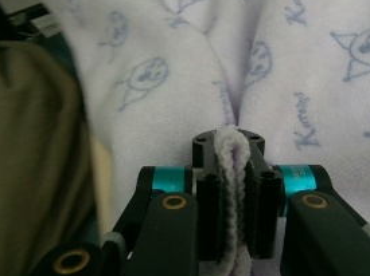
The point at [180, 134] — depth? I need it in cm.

12.3

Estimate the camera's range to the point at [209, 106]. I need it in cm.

12.7

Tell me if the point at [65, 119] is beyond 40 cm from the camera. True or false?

false

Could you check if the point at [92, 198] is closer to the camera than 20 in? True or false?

true

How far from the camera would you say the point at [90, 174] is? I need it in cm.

24.2

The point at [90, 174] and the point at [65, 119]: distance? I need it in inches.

2.0

